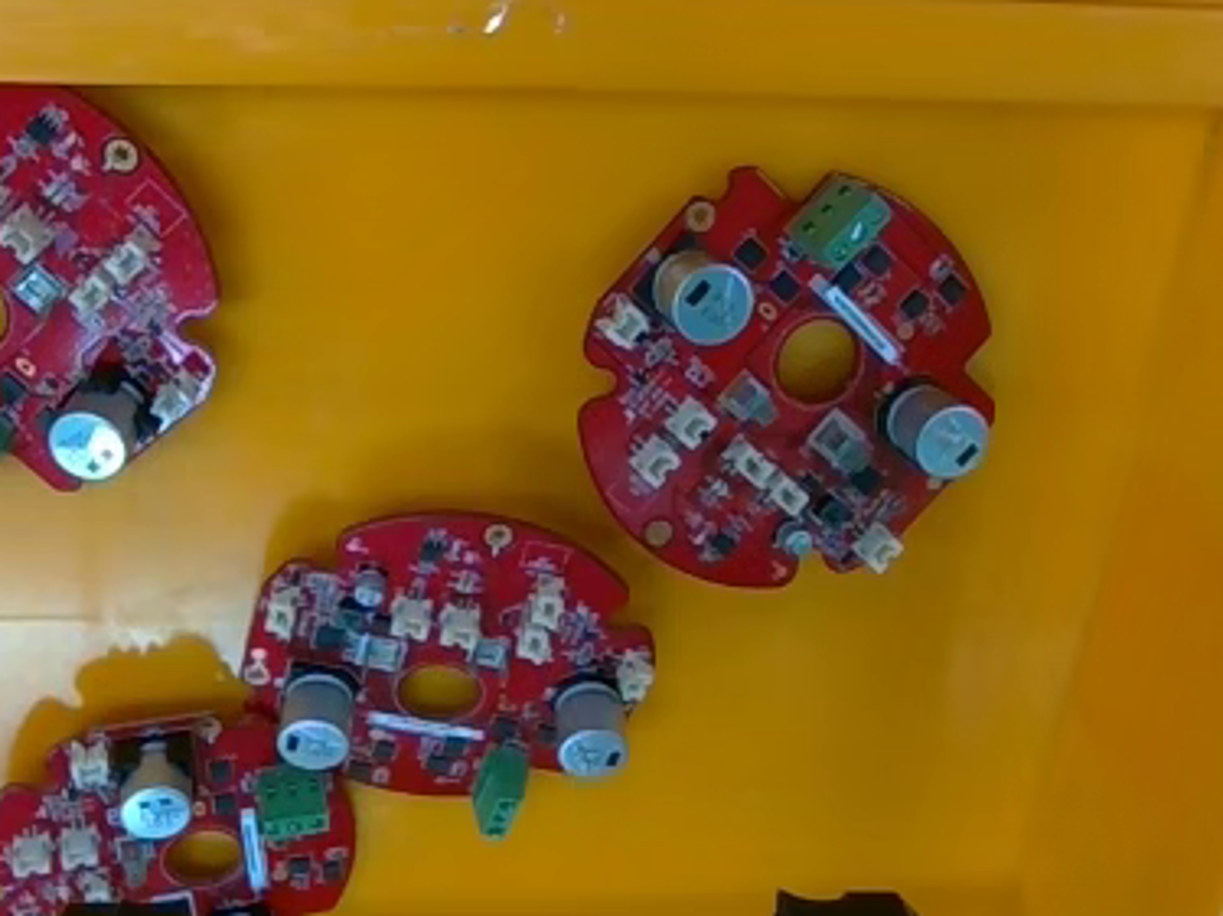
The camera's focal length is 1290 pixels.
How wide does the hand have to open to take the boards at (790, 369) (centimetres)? 9.0 cm
